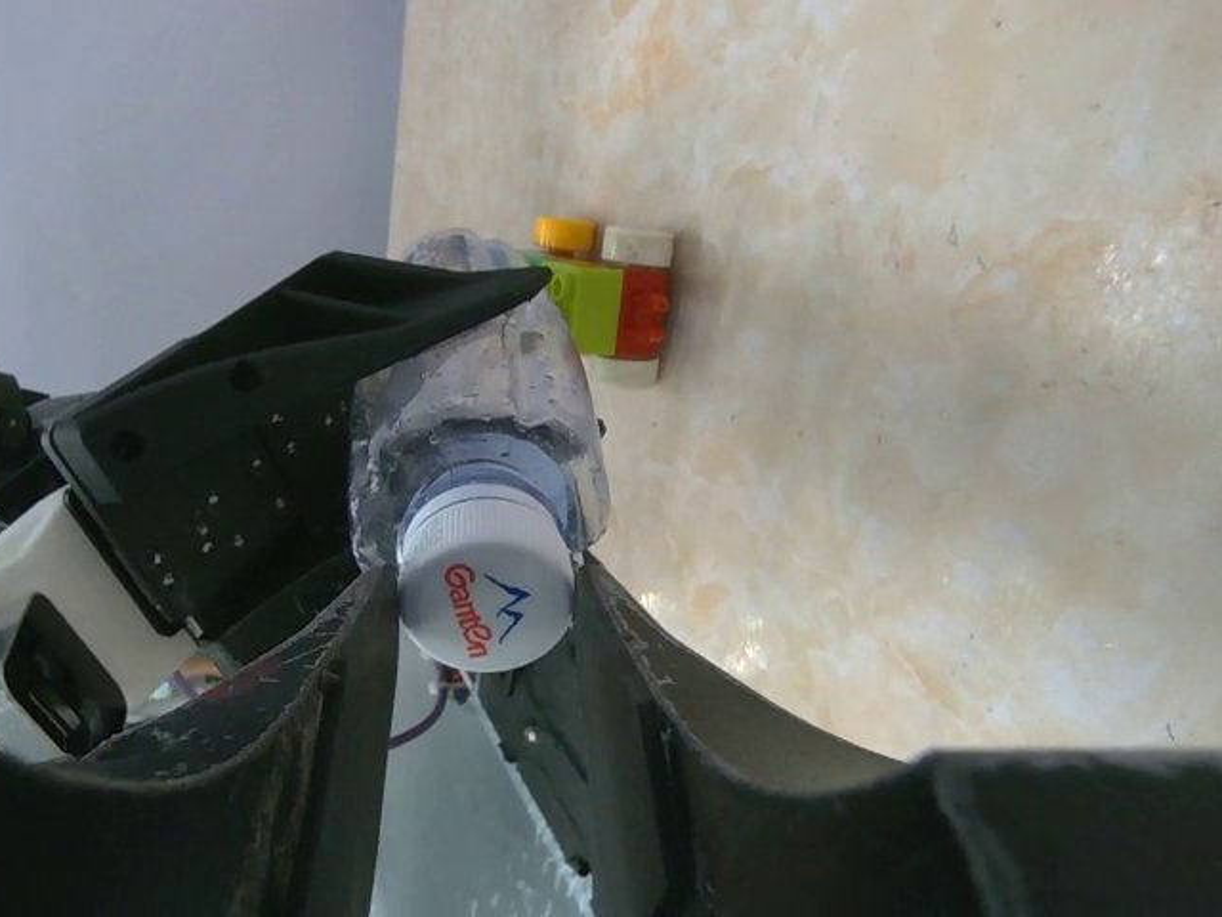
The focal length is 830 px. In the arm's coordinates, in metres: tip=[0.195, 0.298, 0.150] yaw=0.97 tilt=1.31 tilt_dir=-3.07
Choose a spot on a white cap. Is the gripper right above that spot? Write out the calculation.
White cap: pixel (484, 554)
Where the gripper would land: (999, 548)
Gap right in the image ≈ 0.008 m, ignoring height (the point only appears left of the landing spot because of the viewpoint)
Gap up in the image ≈ 0.006 m
Image right, in the arm's axes = (cos(yaw), sin(yaw)) = (cos(0.97), sin(0.97)) = (0.565, 0.825)
Image up, in the arm's axes = (-sin(yaw), cos(yaw)) = (-0.825, 0.565)
Move = gap right × image right + gap up × image up = 0.008 × (0.565, 0.825) + 0.006 × (-0.825, 0.565) = (0.000, 0.010) m
Target = tip + move = (0.195, 0.298) + (0.000, 0.010) = (0.195, 0.308) m
Length of the move = √(0.000² + 0.010²) = 0.010 m
Lined up (within 0.02 m)? 0.010 < 0.02, so yes
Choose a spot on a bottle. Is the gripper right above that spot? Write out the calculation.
Bottle: pixel (478, 495)
Where the gripper would land: (999, 548)
Gap right in the image ≈ -0.001 m
Gap up in the image ≈ 0.015 m
Image right, in the arm's axes = (cos(yaw), sin(yaw)) = (cos(0.97), sin(0.97)) = (0.565, 0.825)
Image up, in the arm's axes = (-sin(yaw), cos(yaw)) = (-0.825, 0.565)
Move = gap right × image right + gap up × image up = -0.001 × (0.565, 0.825) + 0.015 × (-0.825, 0.565) = (-0.013, 0.008) m
Target = tip + move = (0.195, 0.298) + (-0.013, 0.008) = (0.182, 0.306) m
Length of the move = √((-0.013)² + 0.008²) = 0.015 m
Lined up (within 0.02 m)? 0.015 < 0.02, so yes
